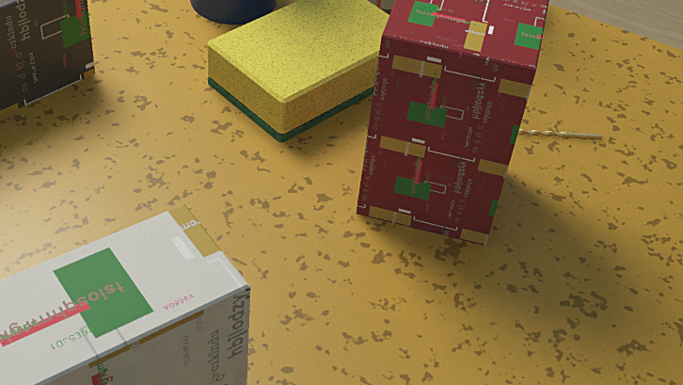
Prompt: Measure how far the box at x=449, y=102 and the point at x=471, y=162 are from each other. [millimetres] Number only.
Response: 39

Prompt: The point at x=44, y=63 or the box at x=449, y=102: which one is farther away from the camera?
Response: point at x=44, y=63

Prompt: the depth at the point at x=55, y=8? [millimetres] Number only.
Response: 558

Prompt: Find the depth of the sponge at x=300, y=61. [millimetres] Number only.
Response: 583

Prompt: If I drew a straight line from the point at x=44, y=63 to the sponge at x=300, y=61, how long would it be? [millimetres] Number only.
Response: 152

